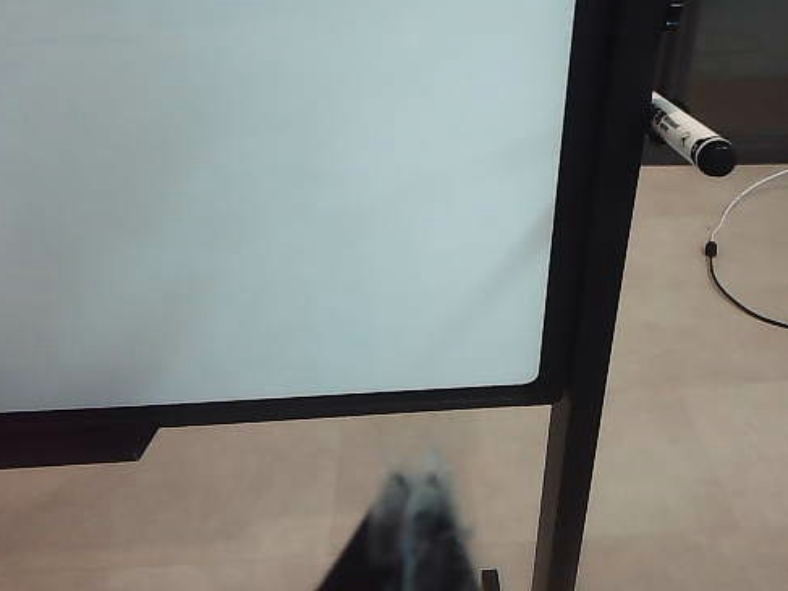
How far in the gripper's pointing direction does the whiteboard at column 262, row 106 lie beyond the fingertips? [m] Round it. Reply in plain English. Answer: Moving straight along its axis, the tool tip reaches the level of the whiteboard at column 262, row 106 after 0.25 m.
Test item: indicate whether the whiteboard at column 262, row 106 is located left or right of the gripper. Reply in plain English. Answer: The whiteboard at column 262, row 106 lies to the gripper's left.
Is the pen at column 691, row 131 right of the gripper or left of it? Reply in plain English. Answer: With the gripper as reference, the pen at column 691, row 131 sits to the right.
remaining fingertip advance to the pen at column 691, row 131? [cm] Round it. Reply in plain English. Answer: Ignoring sideways offset, the pen at column 691, row 131 is ahead of the fingertips along the tool axis by 22 cm.
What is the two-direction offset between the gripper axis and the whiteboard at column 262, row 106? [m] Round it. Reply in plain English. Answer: The sideways and vertical offset from the gripper's axis to the whiteboard at column 262, row 106 is 0.10 m left and 0.06 m down.
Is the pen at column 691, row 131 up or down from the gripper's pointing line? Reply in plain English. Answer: In the gripper's own frame, pointing straight at the pen at column 691, row 131 requires the gripper to move down.
